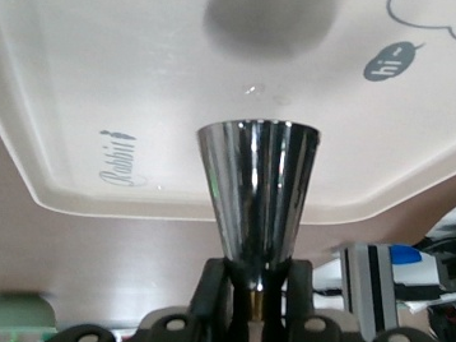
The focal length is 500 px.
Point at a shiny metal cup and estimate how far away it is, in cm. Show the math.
Location: (256, 162)
Edges: (259, 120), (259, 291)
Size in the image = 291 - 120 = 171 px
Real size ~ 5.0 cm
Depth = focal length * real size / size in the image = 500 * 5.0 / 171 = 14.6 cm
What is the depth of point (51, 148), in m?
0.245
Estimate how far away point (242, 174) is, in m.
0.144
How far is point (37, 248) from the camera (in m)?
0.472
